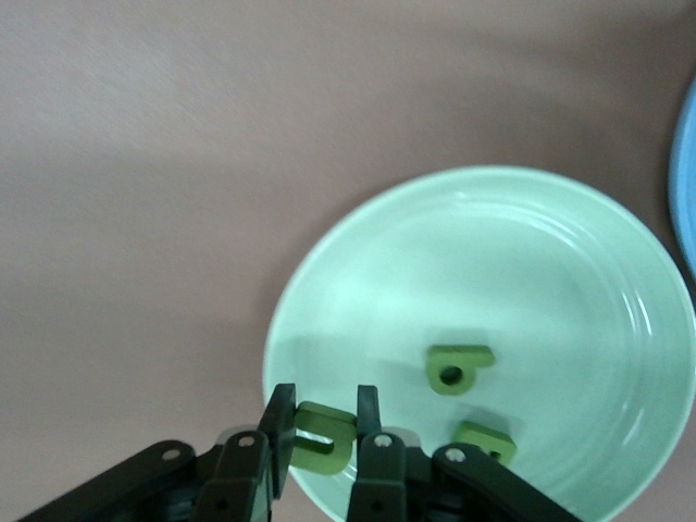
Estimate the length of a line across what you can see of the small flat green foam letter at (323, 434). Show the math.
Real size ≈ 2.3 cm
Edge pixels: (314, 472), (330, 408)
Size in the image = √((330 − 314)² + (472 − 408)²) = 66 px
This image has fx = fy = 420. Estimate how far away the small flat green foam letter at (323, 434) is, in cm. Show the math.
Distance from the camera = focal length × real size ÷ size in the image = 420 × 2.3 ÷ 66 = 14.6 cm
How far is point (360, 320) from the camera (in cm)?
20.9
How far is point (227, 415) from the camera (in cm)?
22.8
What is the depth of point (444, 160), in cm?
19.9
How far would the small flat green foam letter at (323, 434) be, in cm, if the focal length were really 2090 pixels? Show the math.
Distance from the camera = focal length × real size ÷ size in the image = 2090 × 2.3 ÷ 66 = 72.8 cm
